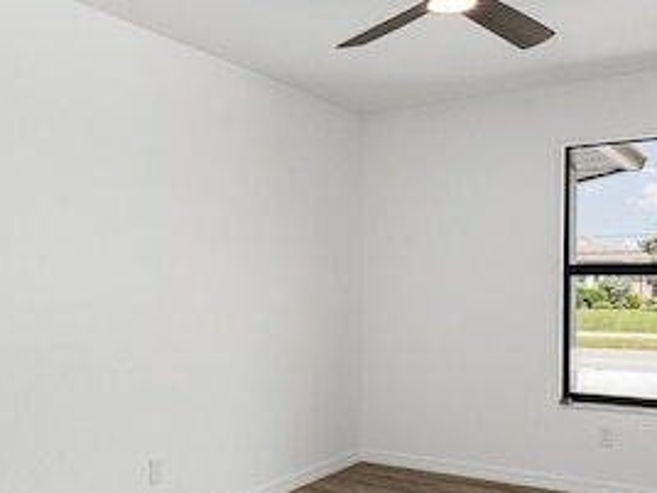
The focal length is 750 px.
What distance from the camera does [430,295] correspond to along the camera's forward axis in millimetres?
5181

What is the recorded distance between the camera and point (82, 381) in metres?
3.29

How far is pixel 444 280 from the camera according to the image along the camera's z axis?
202 inches

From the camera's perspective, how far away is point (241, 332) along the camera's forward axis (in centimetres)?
430

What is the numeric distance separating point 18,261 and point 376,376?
2.97 meters

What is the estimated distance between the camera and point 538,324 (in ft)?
15.7

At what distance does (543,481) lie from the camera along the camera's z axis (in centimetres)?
469

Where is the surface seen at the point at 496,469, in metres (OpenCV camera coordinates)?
(1.10, 1.47, 4.85)

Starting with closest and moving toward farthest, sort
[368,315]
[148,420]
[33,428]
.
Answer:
[33,428] < [148,420] < [368,315]

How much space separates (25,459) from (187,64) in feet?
6.97

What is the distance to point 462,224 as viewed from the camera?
5.09 meters

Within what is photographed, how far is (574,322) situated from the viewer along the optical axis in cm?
479

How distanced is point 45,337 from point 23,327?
0.12m

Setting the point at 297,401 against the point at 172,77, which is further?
the point at 297,401

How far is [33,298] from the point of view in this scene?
309 cm

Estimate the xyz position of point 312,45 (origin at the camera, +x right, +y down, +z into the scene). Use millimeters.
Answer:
(-87, -1023, 3976)

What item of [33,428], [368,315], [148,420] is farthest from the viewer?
[368,315]

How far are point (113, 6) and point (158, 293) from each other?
1339 mm

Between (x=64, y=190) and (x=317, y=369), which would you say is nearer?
(x=64, y=190)

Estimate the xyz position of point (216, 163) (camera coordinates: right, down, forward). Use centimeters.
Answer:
(-62, -45, 416)

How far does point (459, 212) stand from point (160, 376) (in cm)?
238

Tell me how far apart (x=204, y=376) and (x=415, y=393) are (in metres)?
1.79
